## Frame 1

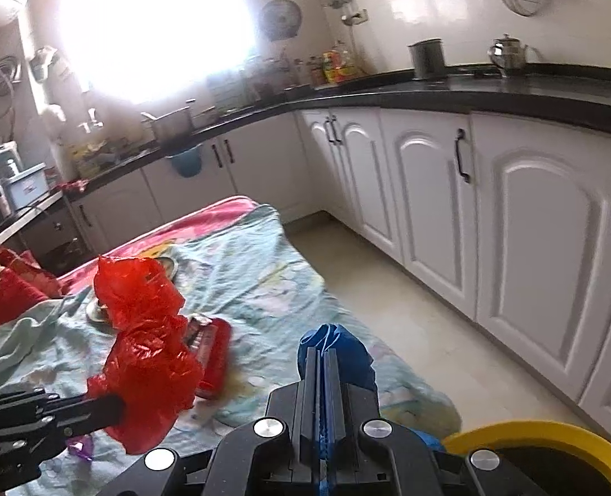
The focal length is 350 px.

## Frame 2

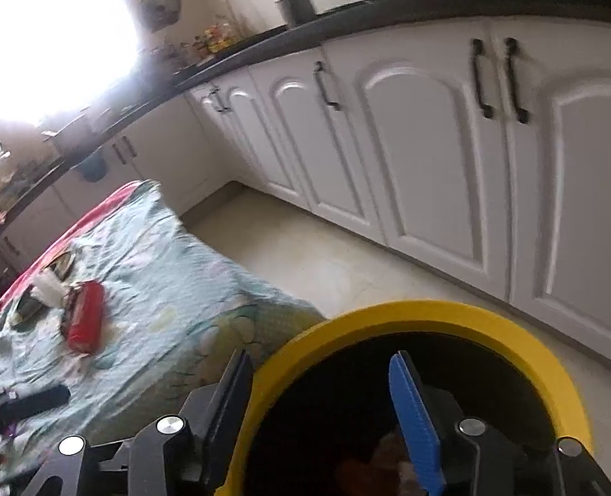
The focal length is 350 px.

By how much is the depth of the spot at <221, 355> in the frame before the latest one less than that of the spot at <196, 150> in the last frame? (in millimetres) 1418 millimeters.
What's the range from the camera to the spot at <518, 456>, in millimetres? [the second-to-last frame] Around 237 millimeters.
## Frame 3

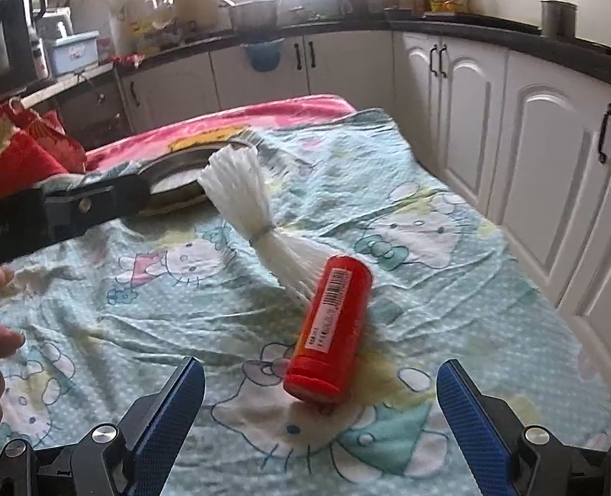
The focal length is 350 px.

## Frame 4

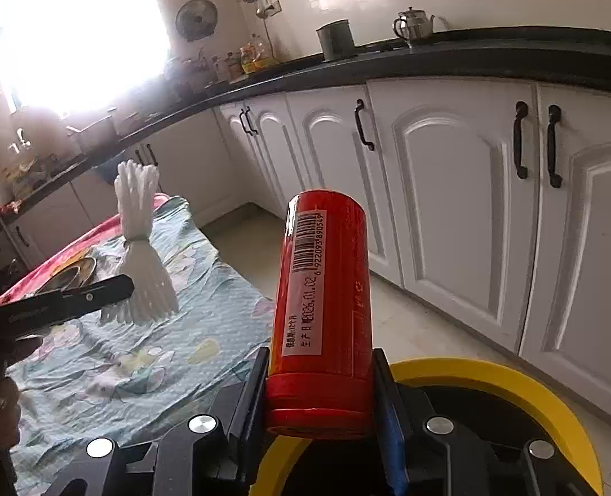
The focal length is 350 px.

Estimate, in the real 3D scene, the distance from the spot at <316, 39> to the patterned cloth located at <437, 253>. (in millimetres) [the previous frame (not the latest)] Around 1447 millimeters.
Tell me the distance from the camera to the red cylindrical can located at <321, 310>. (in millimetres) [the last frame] Around 107 millimeters.
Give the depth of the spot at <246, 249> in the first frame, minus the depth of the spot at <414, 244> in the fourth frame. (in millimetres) -251 millimeters.
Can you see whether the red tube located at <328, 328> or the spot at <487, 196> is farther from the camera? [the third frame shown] The spot at <487, 196>.
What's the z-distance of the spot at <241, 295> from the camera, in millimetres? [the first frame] Around 479 millimeters.
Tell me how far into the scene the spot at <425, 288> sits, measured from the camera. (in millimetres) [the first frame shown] Around 1260 millimeters.
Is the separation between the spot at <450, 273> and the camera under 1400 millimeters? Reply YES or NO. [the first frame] YES.
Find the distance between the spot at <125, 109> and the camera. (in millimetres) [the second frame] Around 1865 millimeters.
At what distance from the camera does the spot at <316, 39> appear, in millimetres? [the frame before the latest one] Around 1356 millimeters.
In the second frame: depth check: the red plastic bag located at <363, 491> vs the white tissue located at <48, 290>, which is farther The white tissue.
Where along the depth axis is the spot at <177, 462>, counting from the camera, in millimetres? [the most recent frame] Around 62 millimeters.
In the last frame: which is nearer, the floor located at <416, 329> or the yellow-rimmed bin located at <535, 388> The yellow-rimmed bin.
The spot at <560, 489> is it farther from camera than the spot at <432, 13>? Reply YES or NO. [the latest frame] NO.
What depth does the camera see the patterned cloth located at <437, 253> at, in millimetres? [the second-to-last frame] Around 265 millimeters.
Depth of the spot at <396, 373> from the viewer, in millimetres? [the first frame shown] Around 300 millimeters.
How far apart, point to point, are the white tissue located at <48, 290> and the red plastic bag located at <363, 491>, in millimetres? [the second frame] Around 483 millimeters.
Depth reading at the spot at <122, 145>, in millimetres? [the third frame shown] Around 656 millimeters.
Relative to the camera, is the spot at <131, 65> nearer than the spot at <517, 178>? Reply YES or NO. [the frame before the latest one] NO.
